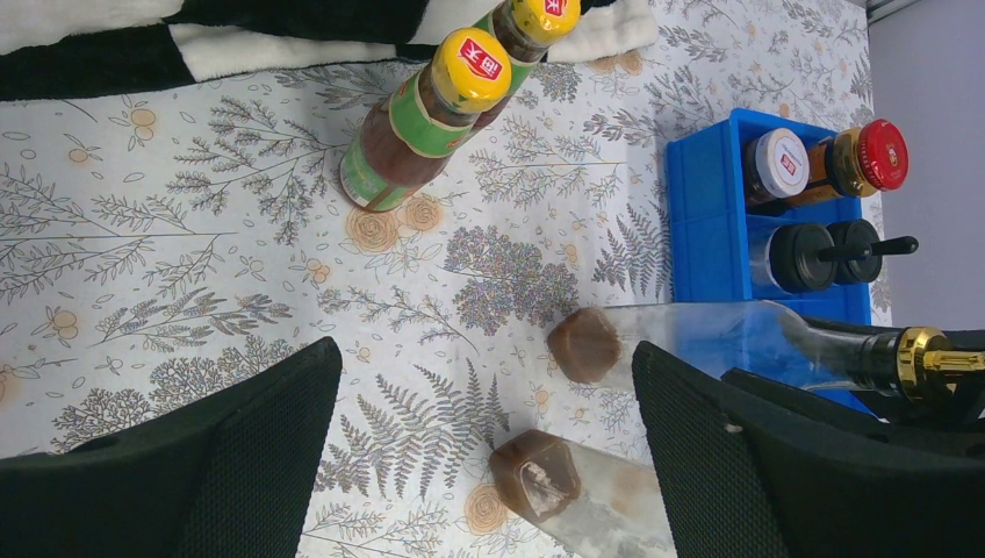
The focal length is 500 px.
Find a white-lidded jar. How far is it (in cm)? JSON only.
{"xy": [774, 156], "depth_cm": 43.3}
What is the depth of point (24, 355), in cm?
27.7
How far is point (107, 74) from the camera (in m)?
0.295
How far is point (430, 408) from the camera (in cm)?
38.1
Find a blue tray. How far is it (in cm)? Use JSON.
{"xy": [709, 221], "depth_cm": 46.2}
